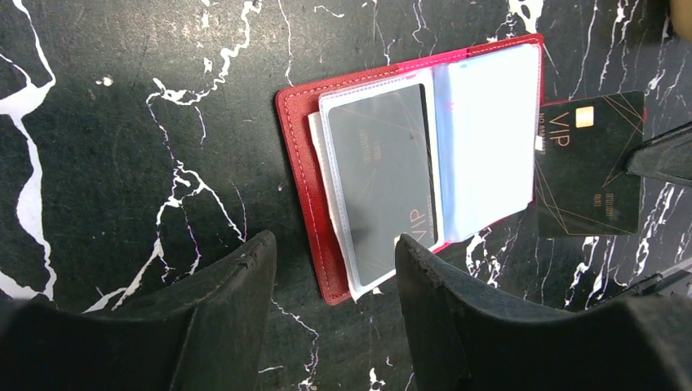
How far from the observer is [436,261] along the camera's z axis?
0.357ft

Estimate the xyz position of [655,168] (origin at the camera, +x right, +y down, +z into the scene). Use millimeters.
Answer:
(171, -17, 189)

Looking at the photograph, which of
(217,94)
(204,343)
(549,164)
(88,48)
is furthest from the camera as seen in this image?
(549,164)

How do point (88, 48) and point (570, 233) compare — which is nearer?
point (88, 48)

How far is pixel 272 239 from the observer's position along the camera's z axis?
0.470 feet

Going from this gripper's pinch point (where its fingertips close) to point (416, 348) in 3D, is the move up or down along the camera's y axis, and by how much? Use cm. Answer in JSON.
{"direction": "down", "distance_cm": 2.9}

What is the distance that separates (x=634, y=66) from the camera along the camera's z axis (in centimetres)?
25.1

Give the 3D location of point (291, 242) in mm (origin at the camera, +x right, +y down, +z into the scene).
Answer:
(-21, 19, 158)

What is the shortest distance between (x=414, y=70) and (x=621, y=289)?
0.34m

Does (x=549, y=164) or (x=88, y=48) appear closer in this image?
(x=88, y=48)

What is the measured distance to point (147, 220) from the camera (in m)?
0.13

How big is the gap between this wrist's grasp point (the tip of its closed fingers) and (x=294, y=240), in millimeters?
20

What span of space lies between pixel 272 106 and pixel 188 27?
3.8 cm

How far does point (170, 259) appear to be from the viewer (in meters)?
0.14

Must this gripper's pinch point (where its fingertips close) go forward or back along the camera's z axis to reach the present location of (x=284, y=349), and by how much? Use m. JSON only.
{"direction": "forward", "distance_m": 0.023}

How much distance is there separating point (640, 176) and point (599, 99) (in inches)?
1.90

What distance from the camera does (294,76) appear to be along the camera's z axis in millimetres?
139

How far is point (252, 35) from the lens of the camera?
0.13m

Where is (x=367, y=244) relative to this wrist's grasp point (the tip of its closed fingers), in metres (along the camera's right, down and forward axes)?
(0.015, 0.004, 0.015)

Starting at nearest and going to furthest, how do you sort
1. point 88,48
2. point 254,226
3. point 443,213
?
point 88,48, point 254,226, point 443,213

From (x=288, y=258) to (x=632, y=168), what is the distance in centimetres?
19.3

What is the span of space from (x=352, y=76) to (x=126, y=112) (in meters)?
0.09

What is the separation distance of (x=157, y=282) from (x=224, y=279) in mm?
60

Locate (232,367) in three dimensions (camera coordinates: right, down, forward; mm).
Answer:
(-28, 43, 90)

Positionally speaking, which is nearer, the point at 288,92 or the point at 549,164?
the point at 288,92

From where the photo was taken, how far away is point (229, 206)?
141mm

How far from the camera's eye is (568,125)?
0.661 feet
